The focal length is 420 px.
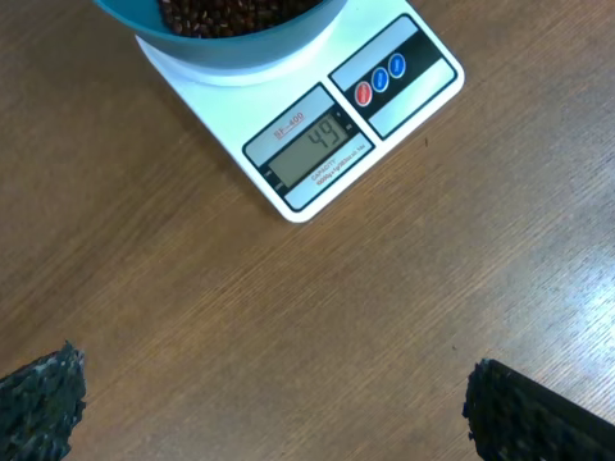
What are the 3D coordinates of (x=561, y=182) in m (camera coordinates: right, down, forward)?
(0.170, -0.032, 0.287)

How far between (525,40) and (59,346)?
384 mm

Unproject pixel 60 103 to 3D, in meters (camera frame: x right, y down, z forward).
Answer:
(-0.179, -0.093, 0.290)

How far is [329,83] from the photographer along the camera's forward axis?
27.0 cm

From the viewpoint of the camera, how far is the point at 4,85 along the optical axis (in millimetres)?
291

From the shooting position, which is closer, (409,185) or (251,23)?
(251,23)

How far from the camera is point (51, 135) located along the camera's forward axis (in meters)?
0.287

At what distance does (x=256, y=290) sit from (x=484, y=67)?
22.0 centimetres

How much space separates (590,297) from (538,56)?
0.547 ft

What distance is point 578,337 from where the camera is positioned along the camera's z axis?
0.903 ft

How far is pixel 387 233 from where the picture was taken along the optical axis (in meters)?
0.281

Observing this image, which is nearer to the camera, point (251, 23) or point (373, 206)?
point (251, 23)

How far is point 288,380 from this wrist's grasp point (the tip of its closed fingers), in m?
0.186

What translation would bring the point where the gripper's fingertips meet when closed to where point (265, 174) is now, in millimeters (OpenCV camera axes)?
(-20, -70, 170)

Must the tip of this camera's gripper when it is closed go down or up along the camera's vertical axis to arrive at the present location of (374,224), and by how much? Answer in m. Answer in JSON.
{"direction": "up", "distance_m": 0.038}

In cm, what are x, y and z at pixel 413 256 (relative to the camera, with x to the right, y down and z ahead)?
(6.9, 1.7, 28.0)

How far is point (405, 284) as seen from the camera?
0.911 ft

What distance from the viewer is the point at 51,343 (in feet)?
0.885

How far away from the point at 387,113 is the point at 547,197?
0.399ft

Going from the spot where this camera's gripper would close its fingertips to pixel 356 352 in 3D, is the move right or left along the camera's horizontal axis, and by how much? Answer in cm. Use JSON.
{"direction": "right", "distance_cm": 3.8}

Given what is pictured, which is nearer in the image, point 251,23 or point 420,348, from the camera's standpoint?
point 251,23

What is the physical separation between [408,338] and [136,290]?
183mm

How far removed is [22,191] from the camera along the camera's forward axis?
0.925 ft

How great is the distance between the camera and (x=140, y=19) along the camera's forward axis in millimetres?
232

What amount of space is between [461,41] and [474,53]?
0.040 feet
